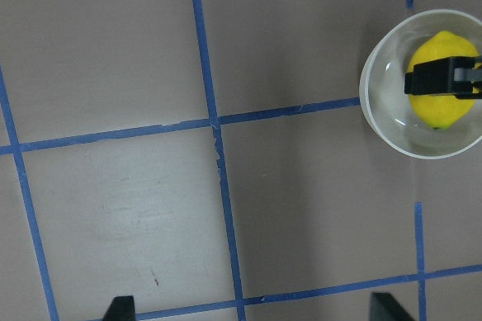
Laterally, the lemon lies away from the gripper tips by 21.7 cm to the right.
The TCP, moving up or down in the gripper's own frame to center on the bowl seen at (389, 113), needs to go 8.5 cm up.
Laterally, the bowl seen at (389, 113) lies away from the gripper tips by 18.9 cm to the right.
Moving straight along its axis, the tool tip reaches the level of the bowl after 31.5 cm.
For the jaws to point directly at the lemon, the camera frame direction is up.
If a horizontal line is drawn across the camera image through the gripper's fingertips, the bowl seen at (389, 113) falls above it.
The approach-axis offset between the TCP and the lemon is 25.8 cm.
